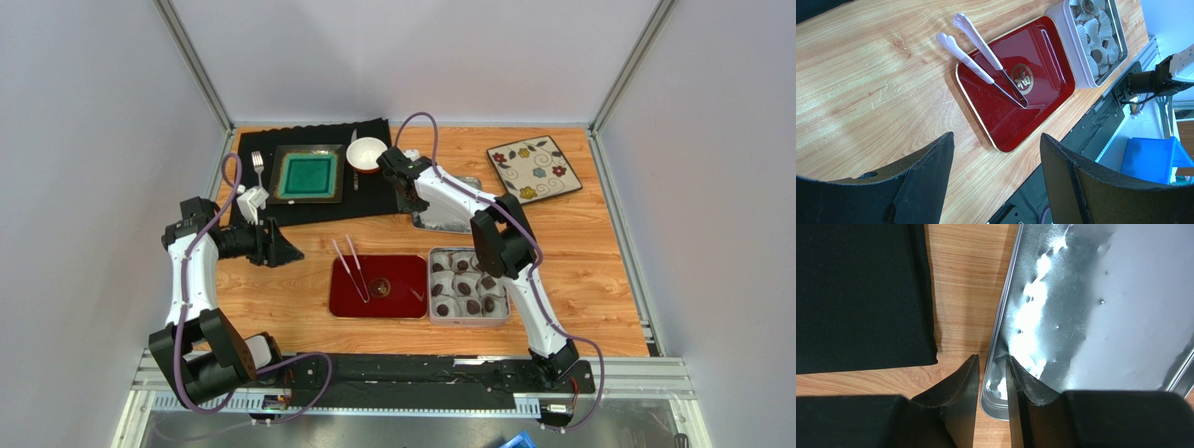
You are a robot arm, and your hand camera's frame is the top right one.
(1) How far forward along the tool axis does the tray at (997, 137) sit relative to the gripper's fingertips? In centimetres, please.
Solution: 10.1 cm from the fingertips.
